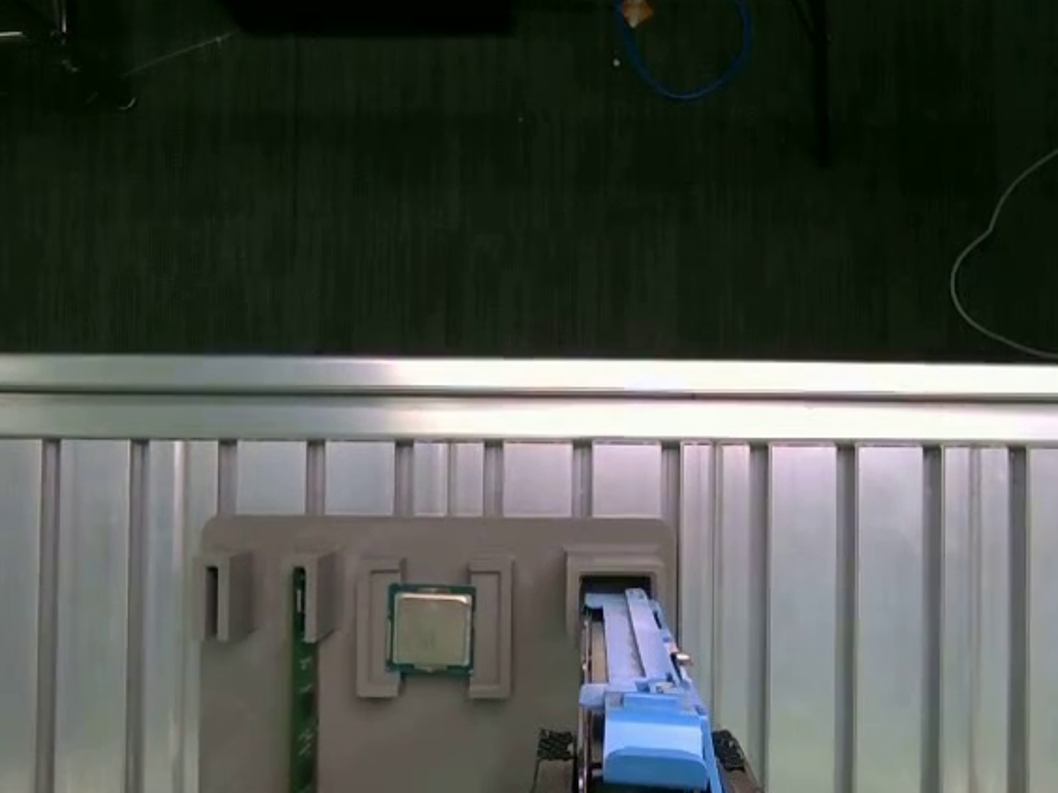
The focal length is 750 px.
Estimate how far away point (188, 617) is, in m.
0.326
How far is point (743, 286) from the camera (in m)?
1.162
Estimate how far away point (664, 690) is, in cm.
16.3
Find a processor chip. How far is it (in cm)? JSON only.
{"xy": [429, 632], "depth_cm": 31.0}
